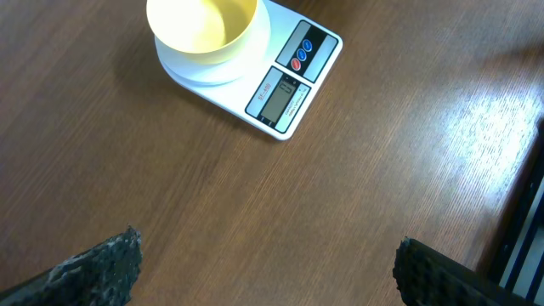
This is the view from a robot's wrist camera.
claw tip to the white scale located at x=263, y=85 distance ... 26 cm.
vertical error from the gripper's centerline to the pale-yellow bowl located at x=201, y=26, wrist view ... Up: 6 cm.
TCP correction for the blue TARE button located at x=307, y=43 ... Right: 4 cm; up: 4 cm.
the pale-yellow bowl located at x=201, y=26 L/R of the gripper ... Left.
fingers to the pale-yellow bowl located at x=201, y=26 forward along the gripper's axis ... 29 cm.
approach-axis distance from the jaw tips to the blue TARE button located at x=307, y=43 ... 30 cm.
